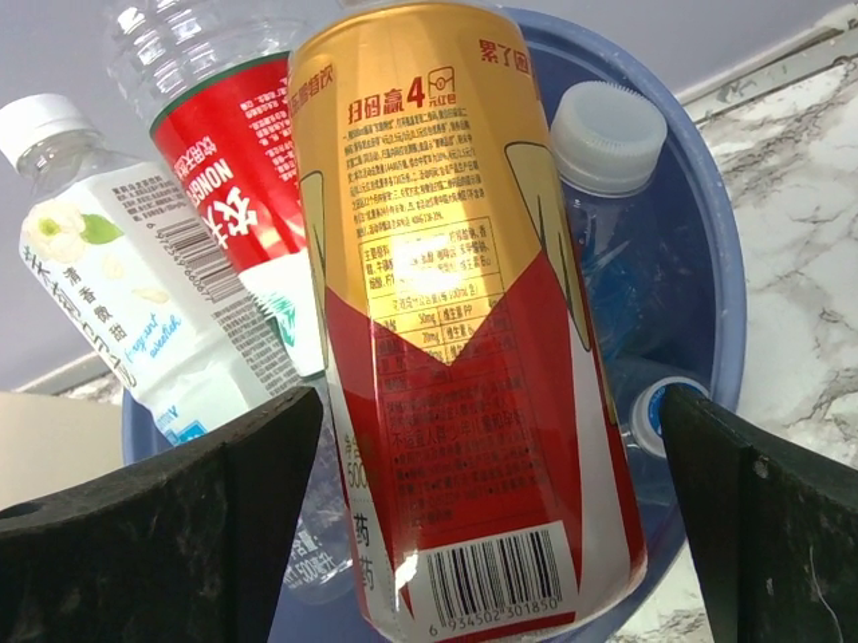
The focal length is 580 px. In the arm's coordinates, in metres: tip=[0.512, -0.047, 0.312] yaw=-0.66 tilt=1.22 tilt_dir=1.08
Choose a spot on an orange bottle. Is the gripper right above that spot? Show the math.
Orange bottle: at (464, 308)
Spot straight below the gripper: (487, 397)
Gap right in the image: about 0.012 m, after correcting for the viewing angle (in raw pixels, the point is left of the landing spot)
Gap up in the image: about 0.011 m
Image right, in the arm's axes = (cos(yaw), sin(yaw)) = (cos(-0.66), sin(-0.66)) = (0.790, -0.613)
Image up, in the arm's axes = (-sin(yaw), cos(yaw)) = (0.613, 0.790)
Move = gap right * image right + gap up * image up = 0.012 * (0.790, -0.613) + 0.011 * (0.613, 0.790) = (0.016, 0.001) m
Goal = tip + move = (0.512, -0.047) + (0.016, 0.001) = (0.528, -0.046) m
Distance to move = sqrt(0.016^2 + 0.001^2) = 0.016 m
Lined up (within 0.02 m)? 0.016 < 0.02, so yes
